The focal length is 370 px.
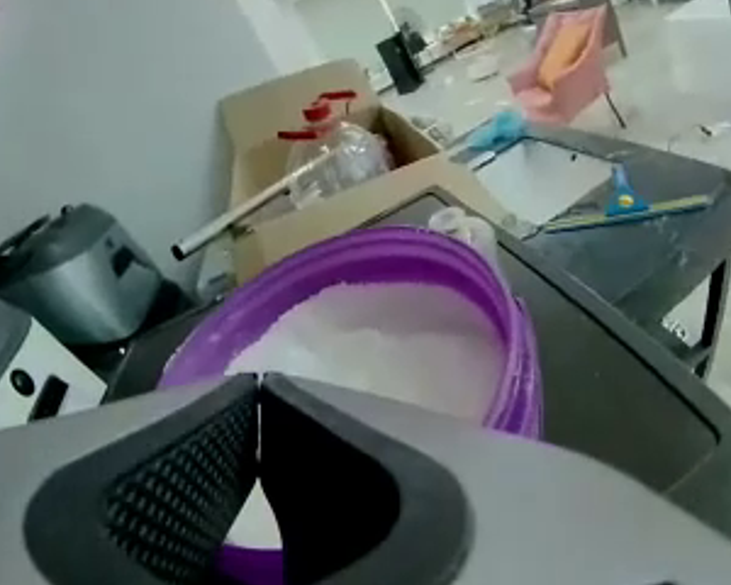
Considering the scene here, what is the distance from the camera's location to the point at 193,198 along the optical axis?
1330 mm

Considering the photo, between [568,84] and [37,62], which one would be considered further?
[568,84]

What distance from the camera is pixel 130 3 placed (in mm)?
855

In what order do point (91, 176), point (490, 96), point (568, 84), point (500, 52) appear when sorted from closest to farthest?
point (91, 176) → point (568, 84) → point (490, 96) → point (500, 52)

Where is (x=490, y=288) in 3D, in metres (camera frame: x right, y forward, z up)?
(0.052, 0.158, 0.000)

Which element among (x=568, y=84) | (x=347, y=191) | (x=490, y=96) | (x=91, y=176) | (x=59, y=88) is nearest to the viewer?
(x=347, y=191)

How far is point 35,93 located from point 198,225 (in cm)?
86.6

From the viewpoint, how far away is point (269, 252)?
720 millimetres

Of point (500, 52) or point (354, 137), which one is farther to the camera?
point (500, 52)

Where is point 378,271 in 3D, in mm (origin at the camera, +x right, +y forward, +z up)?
(8, 209, 11)

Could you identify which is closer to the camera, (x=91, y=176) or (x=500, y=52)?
(x=91, y=176)

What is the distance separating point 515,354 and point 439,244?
0.069 m

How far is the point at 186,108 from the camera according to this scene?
44.72 inches

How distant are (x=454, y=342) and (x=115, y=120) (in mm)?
1459

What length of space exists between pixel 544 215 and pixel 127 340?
3.853ft

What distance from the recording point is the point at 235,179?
98.7cm

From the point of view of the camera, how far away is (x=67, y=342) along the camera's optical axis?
2.975 feet

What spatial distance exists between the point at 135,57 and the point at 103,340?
3.332ft

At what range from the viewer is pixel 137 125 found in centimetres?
110.1

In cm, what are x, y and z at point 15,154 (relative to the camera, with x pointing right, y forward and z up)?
(-137.2, 96.3, 48.2)

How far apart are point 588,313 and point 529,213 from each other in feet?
2.148

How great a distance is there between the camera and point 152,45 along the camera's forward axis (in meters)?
0.967

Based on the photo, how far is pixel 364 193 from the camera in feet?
2.444
